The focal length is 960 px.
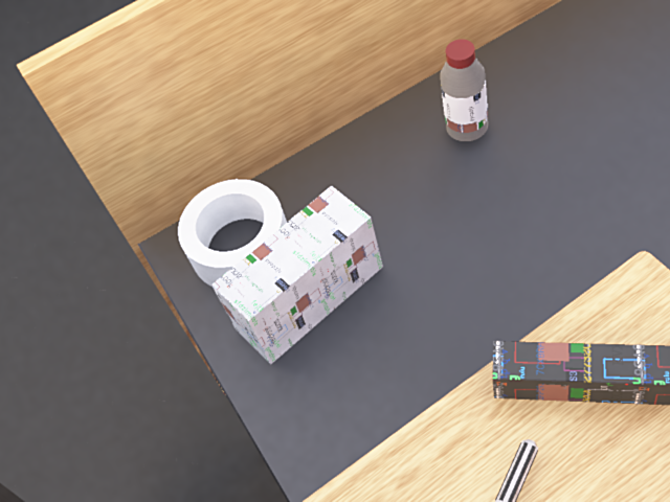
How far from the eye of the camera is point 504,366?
2.856 ft

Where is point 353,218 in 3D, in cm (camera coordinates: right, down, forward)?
(1.8, -3.2, 93.3)

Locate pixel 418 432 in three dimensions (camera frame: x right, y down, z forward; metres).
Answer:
(0.078, 0.170, 0.897)

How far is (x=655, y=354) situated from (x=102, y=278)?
143.1cm

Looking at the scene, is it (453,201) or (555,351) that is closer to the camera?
(555,351)

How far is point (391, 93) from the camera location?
1.246 metres

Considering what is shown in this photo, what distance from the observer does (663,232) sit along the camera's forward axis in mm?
970

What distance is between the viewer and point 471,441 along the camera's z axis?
0.882m

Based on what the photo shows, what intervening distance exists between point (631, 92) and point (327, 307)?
42.6 centimetres

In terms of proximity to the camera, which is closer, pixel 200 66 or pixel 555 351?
pixel 555 351

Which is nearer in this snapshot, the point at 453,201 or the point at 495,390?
the point at 495,390

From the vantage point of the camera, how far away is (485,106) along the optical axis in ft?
3.441

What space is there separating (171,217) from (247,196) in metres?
0.195

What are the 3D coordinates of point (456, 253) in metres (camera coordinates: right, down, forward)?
(0.127, 0.003, 0.999)

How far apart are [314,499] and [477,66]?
0.473 m

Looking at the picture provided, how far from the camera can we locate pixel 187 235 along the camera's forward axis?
1.013 metres

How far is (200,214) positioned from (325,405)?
25.3 centimetres

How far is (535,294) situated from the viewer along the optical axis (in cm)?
95.6

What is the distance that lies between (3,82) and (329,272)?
1.795m

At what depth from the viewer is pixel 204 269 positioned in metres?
0.998

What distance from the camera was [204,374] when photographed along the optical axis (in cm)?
187.3
